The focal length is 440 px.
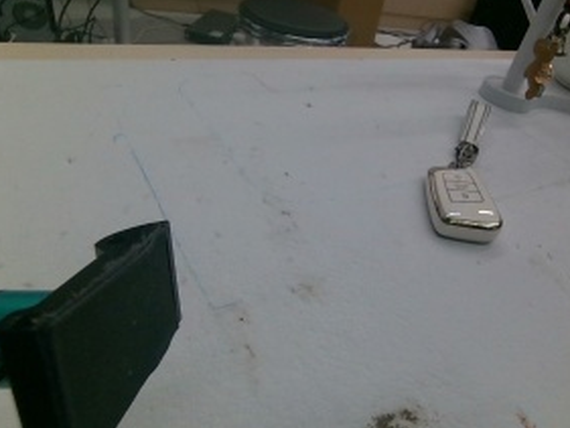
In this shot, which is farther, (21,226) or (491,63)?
(491,63)

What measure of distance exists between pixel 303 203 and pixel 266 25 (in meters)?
1.003

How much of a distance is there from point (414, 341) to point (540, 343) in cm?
6.6

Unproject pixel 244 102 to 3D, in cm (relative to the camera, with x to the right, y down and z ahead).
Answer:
(-3.0, -8.6, 34.6)

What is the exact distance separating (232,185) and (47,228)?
9.3cm

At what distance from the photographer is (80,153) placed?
0.264 m

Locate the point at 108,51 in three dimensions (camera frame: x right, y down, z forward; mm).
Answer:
(-143, -133, 380)

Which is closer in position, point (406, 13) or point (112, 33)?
point (112, 33)

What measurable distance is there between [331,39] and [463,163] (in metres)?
0.943

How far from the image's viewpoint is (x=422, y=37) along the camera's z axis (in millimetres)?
2404

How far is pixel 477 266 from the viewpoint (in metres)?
0.235

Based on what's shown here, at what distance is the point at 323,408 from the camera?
16.2cm

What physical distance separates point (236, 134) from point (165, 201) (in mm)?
86

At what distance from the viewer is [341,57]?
1.524 ft

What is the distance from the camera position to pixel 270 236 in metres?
0.231

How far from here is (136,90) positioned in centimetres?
33.4

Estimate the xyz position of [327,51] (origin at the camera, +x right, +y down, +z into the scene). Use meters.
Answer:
(0.049, -0.184, 0.499)

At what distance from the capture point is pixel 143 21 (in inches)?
86.95

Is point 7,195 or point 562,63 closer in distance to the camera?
point 7,195

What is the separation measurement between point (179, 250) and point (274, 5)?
1.202 metres

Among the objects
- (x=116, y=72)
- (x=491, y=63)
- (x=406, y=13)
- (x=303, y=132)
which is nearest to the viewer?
(x=303, y=132)

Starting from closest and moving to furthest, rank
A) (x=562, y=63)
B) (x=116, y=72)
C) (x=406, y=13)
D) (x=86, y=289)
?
(x=86, y=289)
(x=116, y=72)
(x=562, y=63)
(x=406, y=13)

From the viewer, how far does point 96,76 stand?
34.2cm
